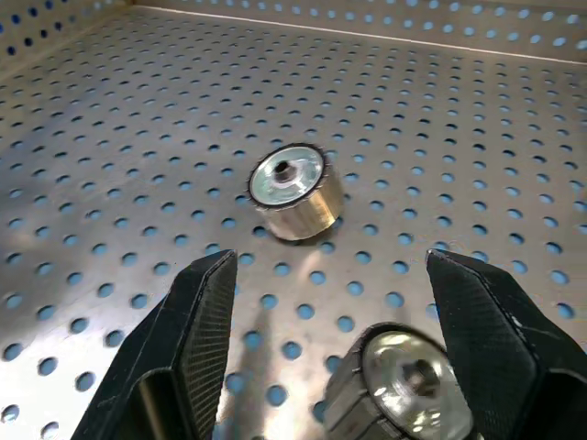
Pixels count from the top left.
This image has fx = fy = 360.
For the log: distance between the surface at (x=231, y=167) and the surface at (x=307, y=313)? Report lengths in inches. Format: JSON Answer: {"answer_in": 3.5}
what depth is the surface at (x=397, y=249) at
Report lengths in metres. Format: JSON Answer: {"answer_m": 0.152}
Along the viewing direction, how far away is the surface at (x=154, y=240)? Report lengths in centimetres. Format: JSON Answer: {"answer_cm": 15.8}
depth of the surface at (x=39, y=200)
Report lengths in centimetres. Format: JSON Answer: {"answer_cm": 17.6}
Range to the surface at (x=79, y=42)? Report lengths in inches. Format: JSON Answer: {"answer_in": 11.2}
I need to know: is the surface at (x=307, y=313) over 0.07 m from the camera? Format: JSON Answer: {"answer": true}
